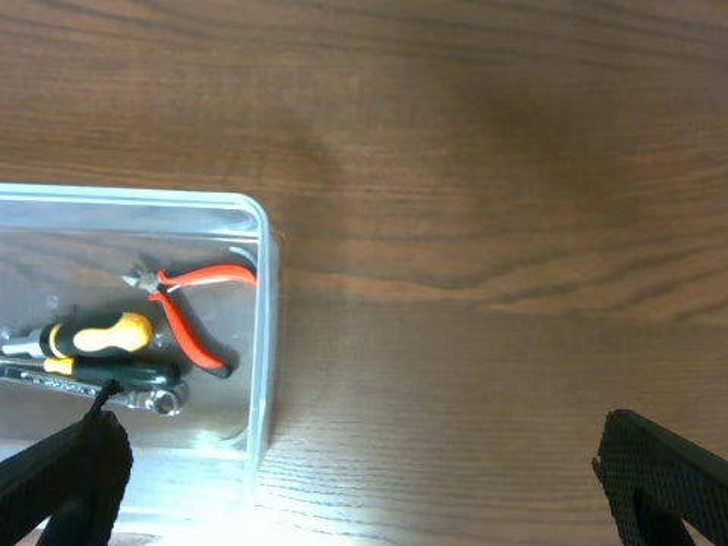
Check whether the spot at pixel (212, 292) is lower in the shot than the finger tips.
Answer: No.
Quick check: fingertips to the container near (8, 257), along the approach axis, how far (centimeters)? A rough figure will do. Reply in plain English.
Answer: The approach-axis offset between the TCP and the container is 27 cm.
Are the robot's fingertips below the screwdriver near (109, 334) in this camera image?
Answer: Yes.
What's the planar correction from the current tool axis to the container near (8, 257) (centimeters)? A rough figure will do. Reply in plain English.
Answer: Aligning the claw with the container near (8, 257) in gripper coordinates takes 27 cm to the left and 7 cm down.
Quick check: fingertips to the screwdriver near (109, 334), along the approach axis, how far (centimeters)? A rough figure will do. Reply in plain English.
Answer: The approach-axis offset between the TCP and the screwdriver near (109, 334) is 22 cm.
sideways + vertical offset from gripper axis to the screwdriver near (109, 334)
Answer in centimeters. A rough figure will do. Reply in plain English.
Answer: Aligning the claw with the screwdriver near (109, 334) in the end effector's frame takes 18 cm to the left and 11 cm down.
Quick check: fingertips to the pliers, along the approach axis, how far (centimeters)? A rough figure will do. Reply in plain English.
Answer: The approach-axis offset between the TCP and the pliers is 26 cm.
